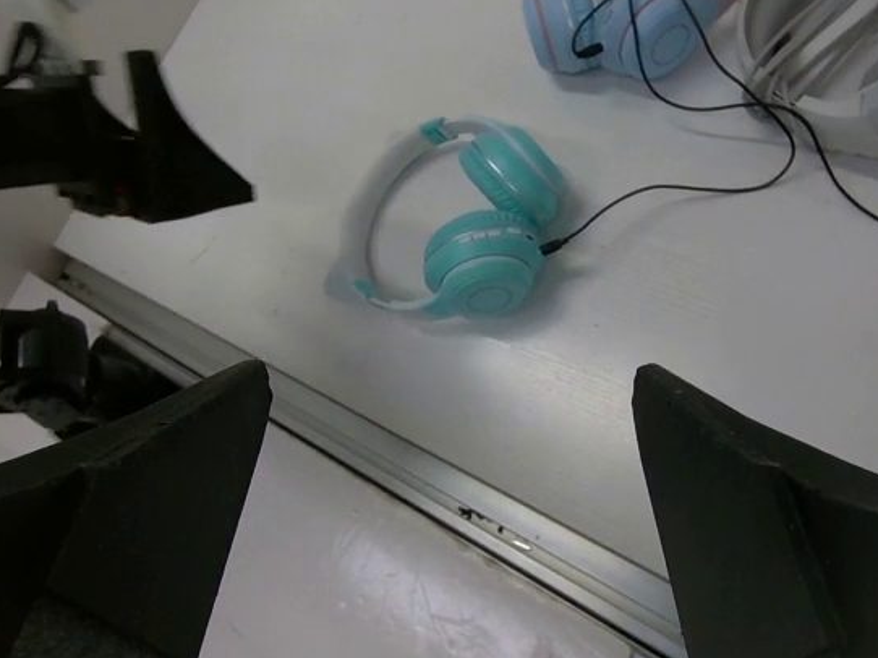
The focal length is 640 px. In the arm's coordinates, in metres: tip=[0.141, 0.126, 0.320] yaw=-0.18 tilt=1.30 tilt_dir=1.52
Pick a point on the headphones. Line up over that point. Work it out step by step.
Headphones: at (561, 13)
Going straight down, the gripper lands at: (670, 492)
Gap right in the image ≈ -0.028 m
Gap up in the image ≈ 0.345 m
Image right, in the arm's axes = (cos(yaw), sin(yaw)) = (cos(-0.18), sin(-0.18)) = (0.984, -0.179)
Image up, in the arm's axes = (-sin(yaw), cos(yaw)) = (0.179, 0.984)
Move = gap right * image right + gap up * image up = -0.028 * (0.984, -0.179) + 0.345 * (0.179, 0.984) = (0.034, 0.344) m
Goal = tip + move = (0.141, 0.126) + (0.034, 0.344) = (0.175, 0.470) m
Length of the move = sqrt(0.034^2 + 0.344^2) = 0.346 m
Lined up before the move (within 0.02 m)? 0.346 >= 0.02, so no
